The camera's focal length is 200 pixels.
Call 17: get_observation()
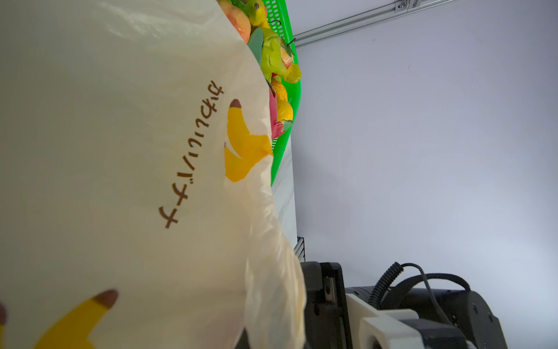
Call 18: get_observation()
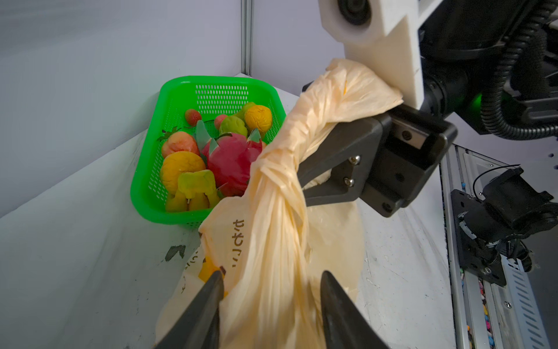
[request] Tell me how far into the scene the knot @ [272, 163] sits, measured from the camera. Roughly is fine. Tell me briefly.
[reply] About 9cm.
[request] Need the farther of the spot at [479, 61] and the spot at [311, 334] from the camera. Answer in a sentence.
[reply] I think the spot at [479, 61].
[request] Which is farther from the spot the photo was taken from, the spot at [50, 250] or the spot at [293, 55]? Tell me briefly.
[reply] The spot at [293, 55].
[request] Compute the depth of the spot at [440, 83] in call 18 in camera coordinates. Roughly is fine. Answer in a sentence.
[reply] The spot at [440, 83] in call 18 sits about 15cm away.
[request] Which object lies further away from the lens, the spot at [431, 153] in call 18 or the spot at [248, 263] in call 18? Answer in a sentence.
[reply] I think the spot at [431, 153] in call 18.
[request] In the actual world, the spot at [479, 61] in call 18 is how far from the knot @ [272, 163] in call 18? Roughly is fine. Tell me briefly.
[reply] Best guess: 19cm.
